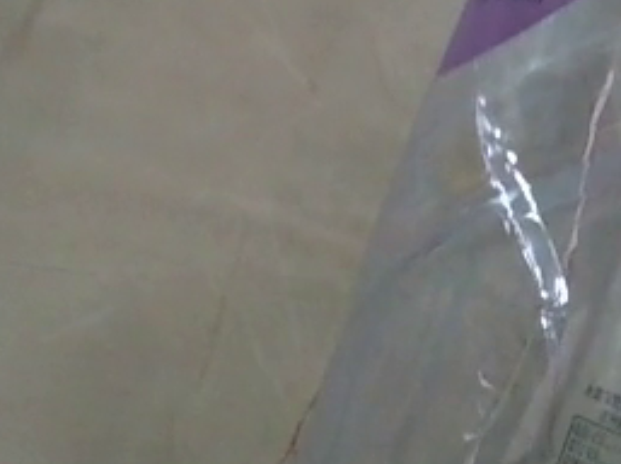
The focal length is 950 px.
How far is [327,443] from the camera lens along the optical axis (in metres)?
0.128

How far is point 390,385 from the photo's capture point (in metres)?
0.123

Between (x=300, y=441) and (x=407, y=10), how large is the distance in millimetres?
59

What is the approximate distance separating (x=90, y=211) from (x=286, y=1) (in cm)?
3.9

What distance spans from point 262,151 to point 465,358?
0.129ft

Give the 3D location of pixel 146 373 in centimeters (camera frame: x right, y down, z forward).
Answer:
(-2.1, 1.9, 13.4)

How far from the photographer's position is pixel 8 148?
0.135m

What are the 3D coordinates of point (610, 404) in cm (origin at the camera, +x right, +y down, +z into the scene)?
(3.1, 1.8, 9.7)

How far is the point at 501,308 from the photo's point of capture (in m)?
0.105

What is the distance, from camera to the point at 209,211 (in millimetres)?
131

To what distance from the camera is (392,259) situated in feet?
0.408

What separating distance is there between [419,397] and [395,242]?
2.0 cm

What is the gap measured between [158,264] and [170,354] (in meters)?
0.012

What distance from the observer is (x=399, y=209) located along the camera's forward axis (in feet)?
0.413

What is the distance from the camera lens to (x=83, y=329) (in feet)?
0.442

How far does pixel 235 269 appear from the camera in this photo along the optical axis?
0.131 metres

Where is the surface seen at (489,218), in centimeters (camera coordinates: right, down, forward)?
(1.9, -0.1, 10.2)
